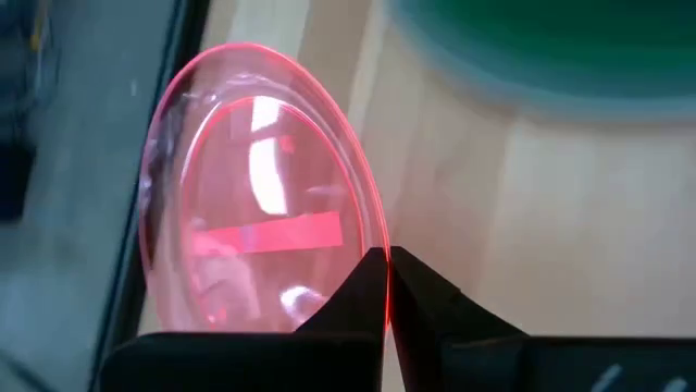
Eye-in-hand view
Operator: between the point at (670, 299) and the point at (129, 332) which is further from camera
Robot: The point at (129, 332) is deeper.
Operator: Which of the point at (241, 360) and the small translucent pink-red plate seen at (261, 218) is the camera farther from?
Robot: My answer is the small translucent pink-red plate seen at (261, 218).
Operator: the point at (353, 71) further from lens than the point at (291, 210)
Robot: Yes
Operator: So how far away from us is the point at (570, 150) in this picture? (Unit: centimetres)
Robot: The camera is 16.0 cm from the point at (570, 150).
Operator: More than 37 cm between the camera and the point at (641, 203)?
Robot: No
